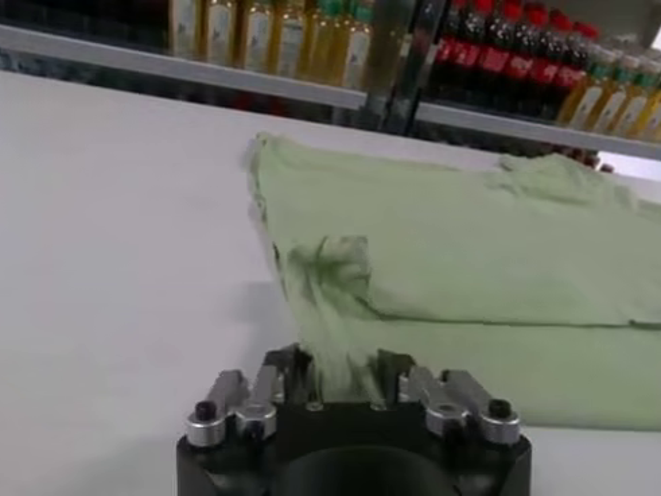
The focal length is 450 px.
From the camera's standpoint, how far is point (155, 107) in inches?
18.34

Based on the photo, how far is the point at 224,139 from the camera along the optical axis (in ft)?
1.44

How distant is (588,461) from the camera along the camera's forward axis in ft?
0.75

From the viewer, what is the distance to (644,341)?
1.079ft

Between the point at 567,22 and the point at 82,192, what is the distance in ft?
3.89

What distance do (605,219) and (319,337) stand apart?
0.42 metres

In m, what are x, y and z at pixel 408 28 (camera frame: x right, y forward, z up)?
(0.152, 0.884, 0.429)

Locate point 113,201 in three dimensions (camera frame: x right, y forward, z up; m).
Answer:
(-0.155, 0.310, 0.033)

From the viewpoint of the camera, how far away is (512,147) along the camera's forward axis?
1390 mm

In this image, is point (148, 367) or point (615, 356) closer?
point (148, 367)

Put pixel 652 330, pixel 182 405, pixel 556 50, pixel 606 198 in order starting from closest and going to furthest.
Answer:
1. pixel 182 405
2. pixel 652 330
3. pixel 606 198
4. pixel 556 50

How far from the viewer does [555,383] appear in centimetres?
26.7

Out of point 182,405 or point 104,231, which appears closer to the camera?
point 182,405

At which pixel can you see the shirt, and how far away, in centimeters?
(500, 255), 37.8 centimeters

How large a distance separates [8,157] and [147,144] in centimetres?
10.7

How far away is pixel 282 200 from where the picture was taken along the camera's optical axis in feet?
1.20

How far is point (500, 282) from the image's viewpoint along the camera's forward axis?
343mm

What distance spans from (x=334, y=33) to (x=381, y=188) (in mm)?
664
